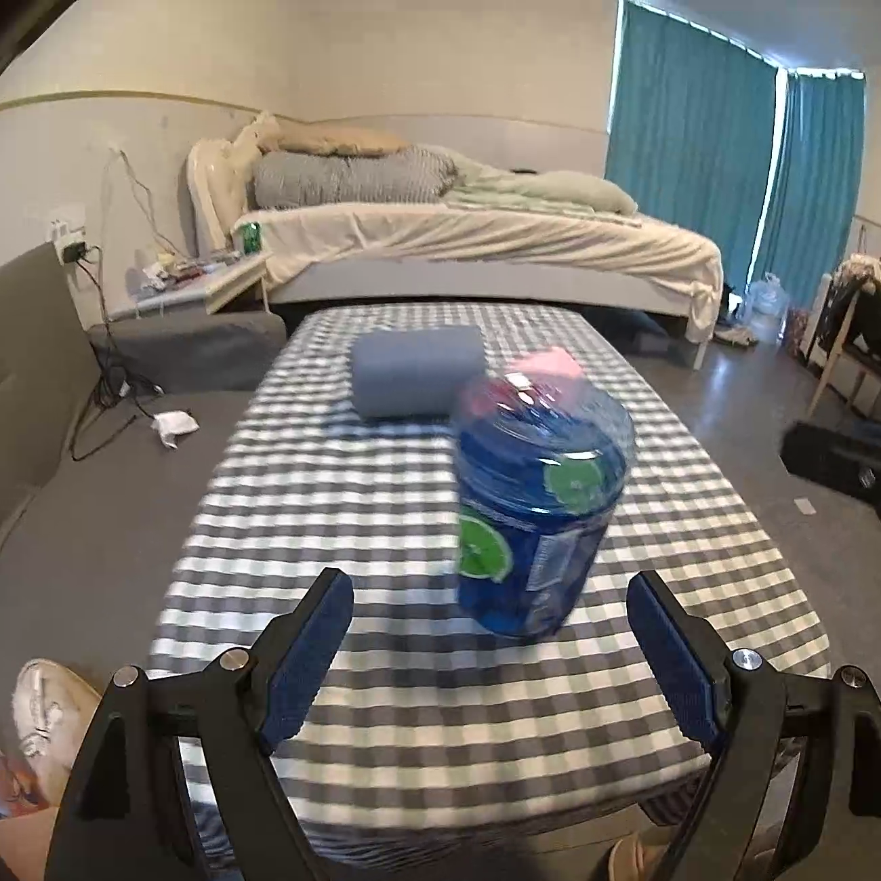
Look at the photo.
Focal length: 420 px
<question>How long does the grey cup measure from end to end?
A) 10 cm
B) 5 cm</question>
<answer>A) 10 cm</answer>
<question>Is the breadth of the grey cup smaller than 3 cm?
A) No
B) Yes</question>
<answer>A) No</answer>
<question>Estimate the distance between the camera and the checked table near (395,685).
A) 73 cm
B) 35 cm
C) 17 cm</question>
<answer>C) 17 cm</answer>
